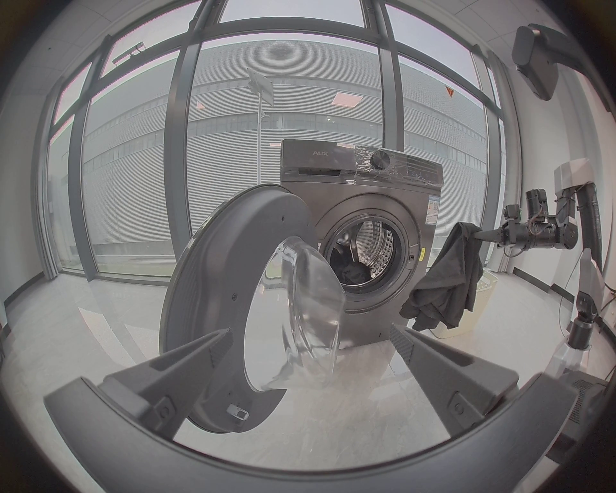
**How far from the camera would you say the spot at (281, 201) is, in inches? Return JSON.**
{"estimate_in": 8.7}

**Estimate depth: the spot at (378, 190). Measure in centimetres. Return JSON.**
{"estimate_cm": 47.9}

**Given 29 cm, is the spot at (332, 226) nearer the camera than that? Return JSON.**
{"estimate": false}

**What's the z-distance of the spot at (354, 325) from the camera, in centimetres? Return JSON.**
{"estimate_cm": 65.5}

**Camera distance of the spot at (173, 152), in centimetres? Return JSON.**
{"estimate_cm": 79.6}

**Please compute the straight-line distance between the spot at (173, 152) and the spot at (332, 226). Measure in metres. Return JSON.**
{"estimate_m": 1.112}

